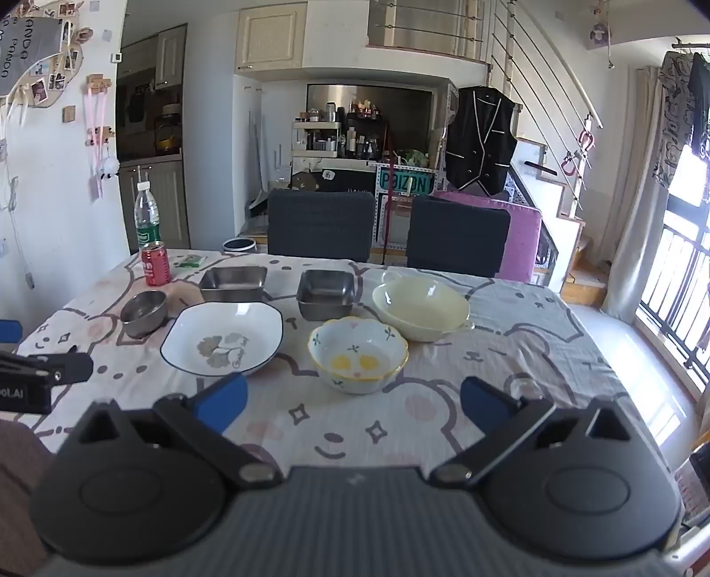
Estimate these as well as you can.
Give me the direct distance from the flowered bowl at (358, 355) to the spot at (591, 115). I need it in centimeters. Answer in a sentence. The actual distance between the flowered bowl at (358, 355) and the spot at (591, 115) is close to 260.3cm.
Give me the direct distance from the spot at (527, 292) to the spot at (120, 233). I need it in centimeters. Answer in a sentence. The actual distance between the spot at (527, 292) and the spot at (120, 233) is close to 158.3cm.
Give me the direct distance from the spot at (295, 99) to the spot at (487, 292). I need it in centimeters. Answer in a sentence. The actual distance between the spot at (295, 99) and the spot at (487, 292) is close to 238.5cm.
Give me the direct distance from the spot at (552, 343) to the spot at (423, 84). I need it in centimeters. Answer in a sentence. The actual distance between the spot at (552, 343) and the spot at (423, 84) is close to 222.5cm.
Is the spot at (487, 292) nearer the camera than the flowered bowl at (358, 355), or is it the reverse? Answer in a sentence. Comparing the spot at (487, 292) with the flowered bowl at (358, 355), the nearer to the camera is the flowered bowl at (358, 355).
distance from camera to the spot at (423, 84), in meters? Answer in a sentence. In this image, the depth of the spot at (423, 84) is roughly 2.024m.
